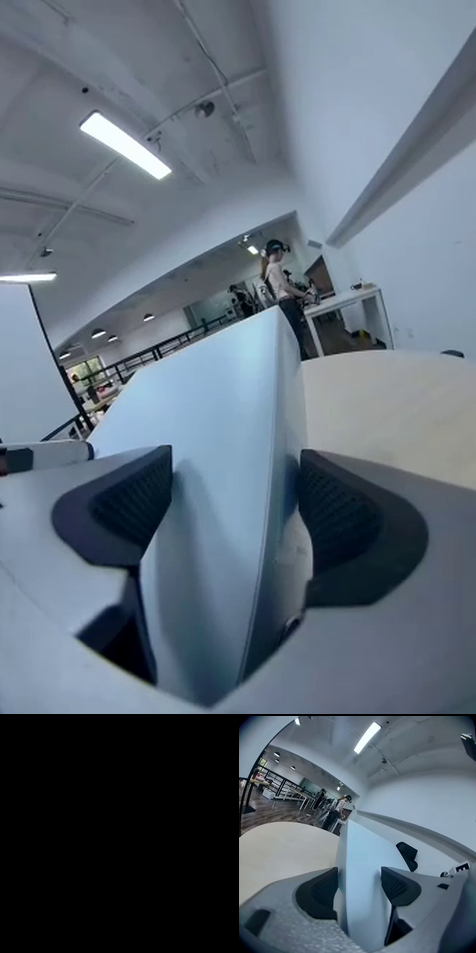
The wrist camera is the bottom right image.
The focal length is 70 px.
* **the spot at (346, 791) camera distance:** 4.3 m.
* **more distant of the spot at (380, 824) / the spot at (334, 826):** The spot at (334, 826).
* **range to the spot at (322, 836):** 0.6 m.
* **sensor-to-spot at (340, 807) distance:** 2.0 m.
